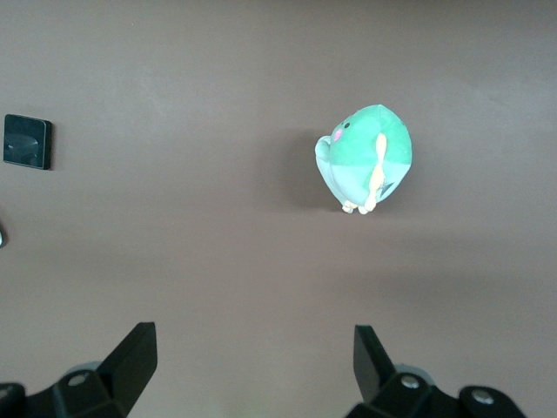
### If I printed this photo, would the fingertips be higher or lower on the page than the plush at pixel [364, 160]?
lower

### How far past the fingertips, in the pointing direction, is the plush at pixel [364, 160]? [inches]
9.8 in

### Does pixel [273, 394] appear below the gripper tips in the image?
yes

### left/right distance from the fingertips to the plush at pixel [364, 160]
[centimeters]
right by 11.2 cm

